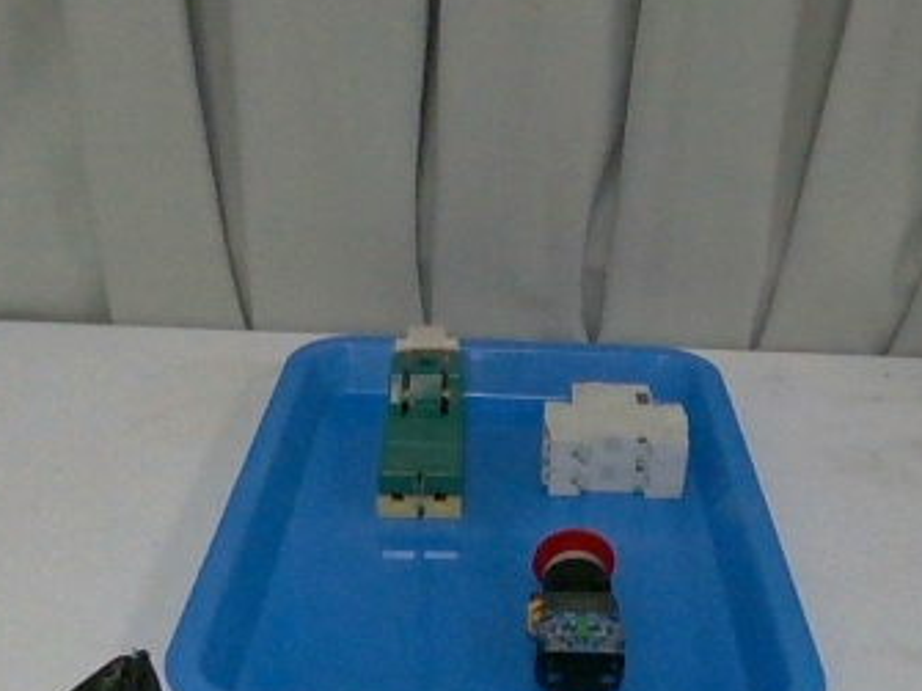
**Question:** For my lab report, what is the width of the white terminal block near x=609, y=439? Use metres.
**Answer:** 0.075 metres

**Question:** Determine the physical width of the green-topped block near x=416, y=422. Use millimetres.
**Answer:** 41 millimetres

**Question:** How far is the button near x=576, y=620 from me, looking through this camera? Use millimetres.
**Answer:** 453 millimetres

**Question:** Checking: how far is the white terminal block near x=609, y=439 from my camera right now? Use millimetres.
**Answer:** 576 millimetres

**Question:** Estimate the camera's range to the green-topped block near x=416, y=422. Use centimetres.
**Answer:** 59.6 centimetres

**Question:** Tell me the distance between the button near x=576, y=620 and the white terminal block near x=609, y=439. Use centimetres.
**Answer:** 14.6 centimetres

